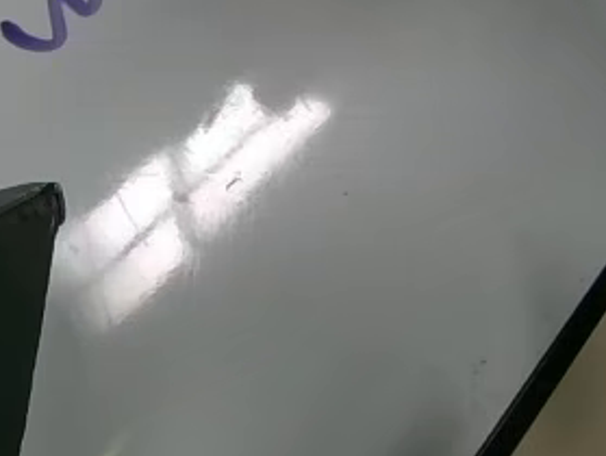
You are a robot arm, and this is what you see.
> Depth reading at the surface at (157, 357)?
Relative to the camera, the surface at (157, 357) sits at a depth of 13.3 centimeters.
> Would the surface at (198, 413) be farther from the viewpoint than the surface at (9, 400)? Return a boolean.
True
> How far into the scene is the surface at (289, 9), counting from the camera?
The surface at (289, 9) sits 16.3 centimeters from the camera.
